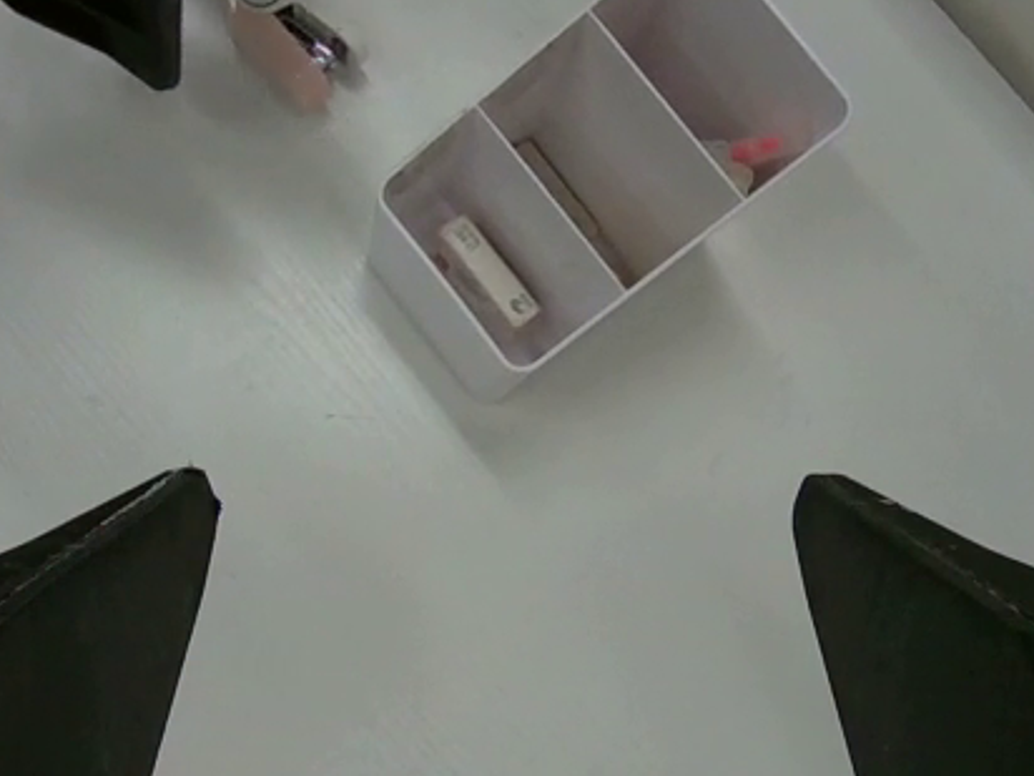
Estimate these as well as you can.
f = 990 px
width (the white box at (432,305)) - 107 millimeters
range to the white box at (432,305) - 404 millimeters
